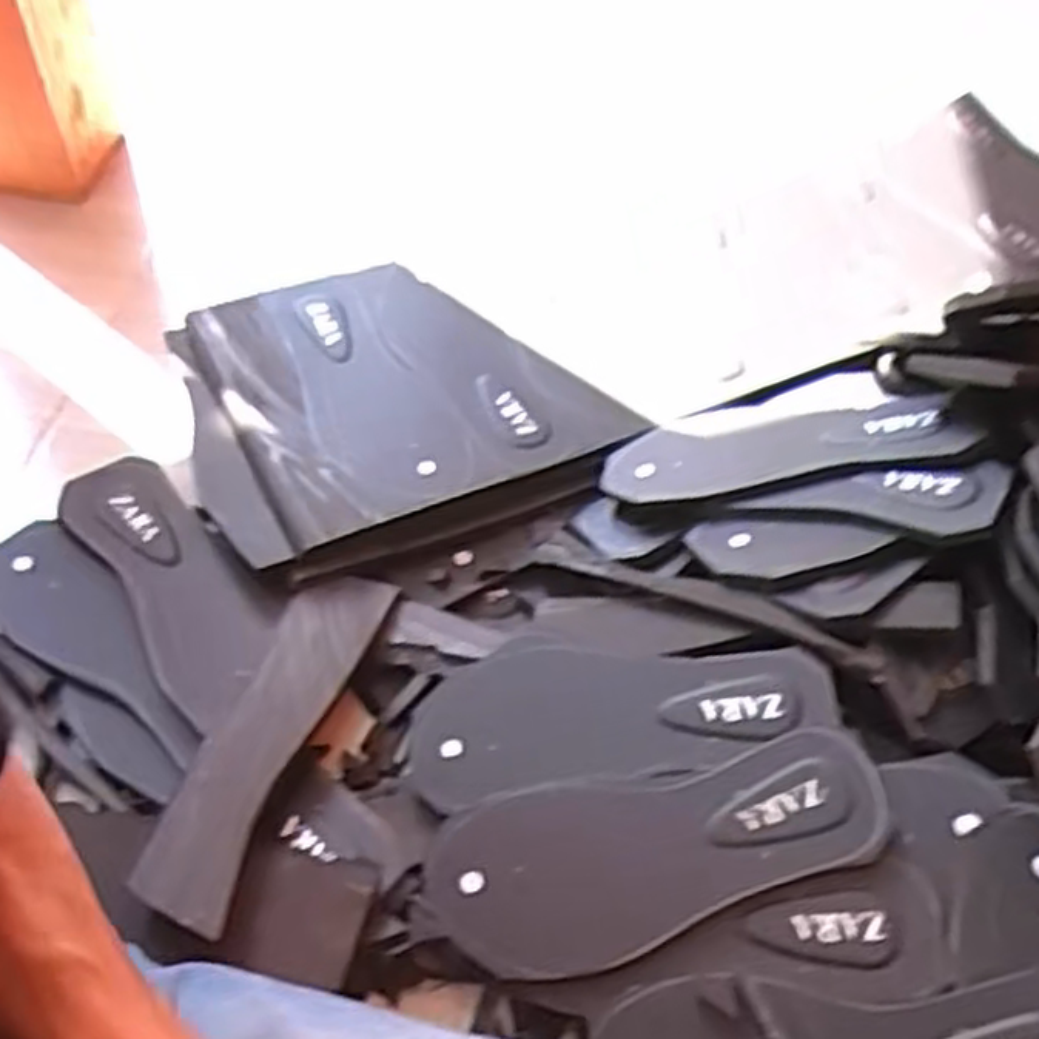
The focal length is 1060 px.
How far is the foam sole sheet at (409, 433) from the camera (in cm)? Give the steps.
Opposite edges: (212, 519), (634, 411)
Actual span: about 34.1 cm
Span in the image = sqrt((634 - 212)^2 + (519 - 411)^2) = 436 px
Distance = focal length * actual span / span in the image = 1060 * 34.1 / 436 = 82.9 cm
